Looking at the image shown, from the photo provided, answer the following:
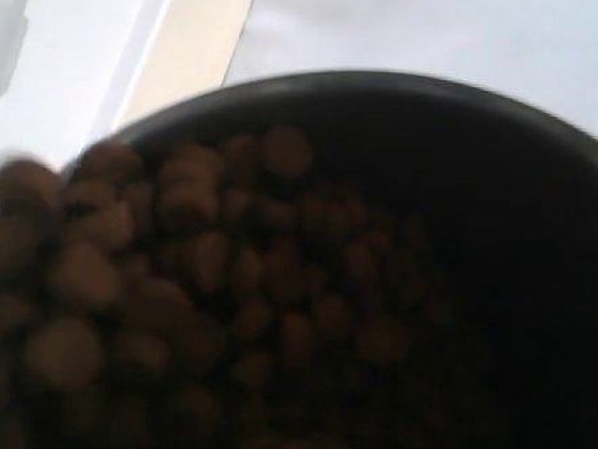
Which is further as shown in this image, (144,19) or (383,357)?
(144,19)

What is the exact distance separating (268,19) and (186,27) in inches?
4.00

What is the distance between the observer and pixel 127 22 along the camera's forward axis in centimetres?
42.8

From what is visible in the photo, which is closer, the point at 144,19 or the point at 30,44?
the point at 30,44

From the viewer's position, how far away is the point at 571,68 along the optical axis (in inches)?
19.41

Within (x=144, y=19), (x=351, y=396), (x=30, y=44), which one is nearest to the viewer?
(x=351, y=396)

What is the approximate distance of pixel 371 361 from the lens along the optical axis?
3.93 inches

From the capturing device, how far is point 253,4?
0.581 m

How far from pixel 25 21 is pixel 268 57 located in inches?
10.17

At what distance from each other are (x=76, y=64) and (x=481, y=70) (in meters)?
0.297

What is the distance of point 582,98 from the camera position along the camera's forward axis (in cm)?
49.1

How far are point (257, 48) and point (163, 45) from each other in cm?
12.2

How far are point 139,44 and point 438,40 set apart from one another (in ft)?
0.759

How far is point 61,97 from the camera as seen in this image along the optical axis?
40.1 cm

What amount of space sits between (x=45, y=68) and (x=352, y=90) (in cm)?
32.1

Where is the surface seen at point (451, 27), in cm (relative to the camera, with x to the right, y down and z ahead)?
(12.0, -15.4, 52.2)

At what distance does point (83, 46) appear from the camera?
1.310ft

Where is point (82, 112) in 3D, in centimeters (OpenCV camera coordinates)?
(-13.5, -7.0, 42.4)

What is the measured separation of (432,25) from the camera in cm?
52.7

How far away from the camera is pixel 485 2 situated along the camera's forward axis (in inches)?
20.17

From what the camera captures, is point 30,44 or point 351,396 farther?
point 30,44

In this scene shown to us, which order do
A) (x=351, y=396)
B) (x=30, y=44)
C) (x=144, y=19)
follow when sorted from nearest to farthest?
(x=351, y=396) < (x=30, y=44) < (x=144, y=19)

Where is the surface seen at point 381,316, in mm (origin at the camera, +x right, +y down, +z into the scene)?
(14, 15, 111)
